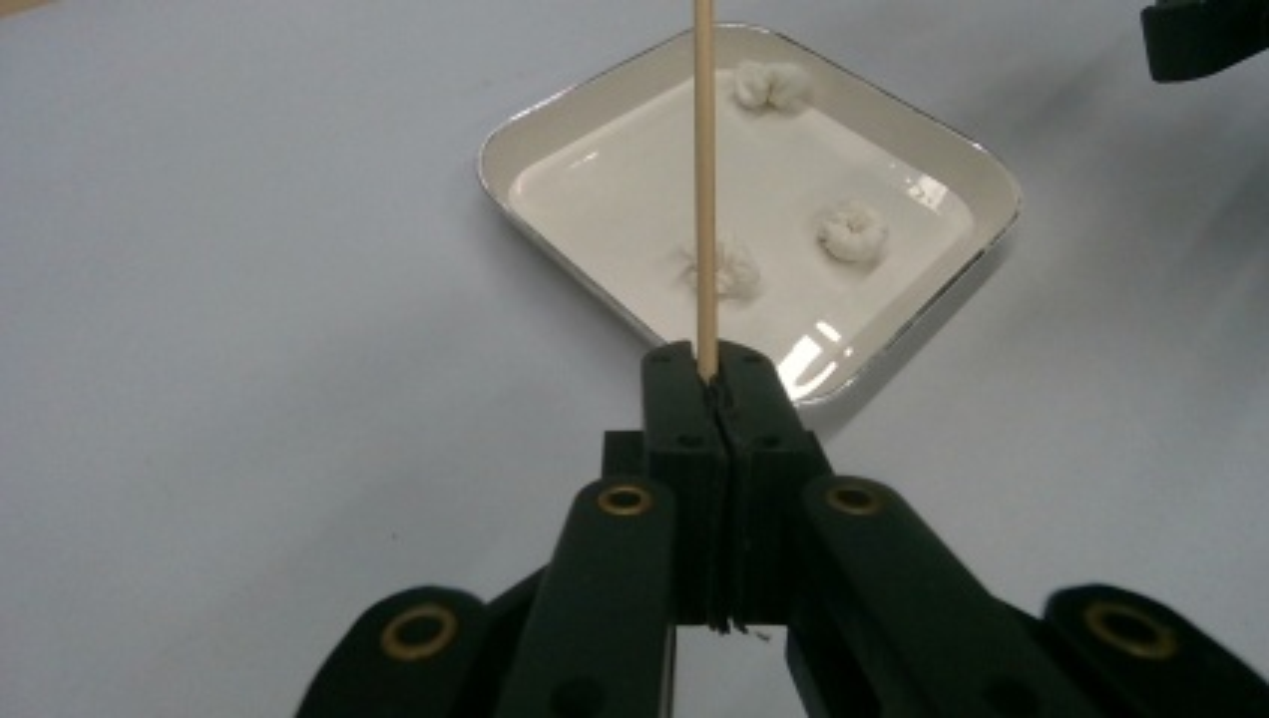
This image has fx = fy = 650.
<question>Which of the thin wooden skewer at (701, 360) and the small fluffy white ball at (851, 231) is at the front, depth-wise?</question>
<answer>thin wooden skewer</answer>
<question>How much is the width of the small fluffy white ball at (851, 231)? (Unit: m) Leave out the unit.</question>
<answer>0.023</answer>
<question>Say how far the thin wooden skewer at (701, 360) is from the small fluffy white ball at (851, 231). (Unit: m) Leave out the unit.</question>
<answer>0.145</answer>
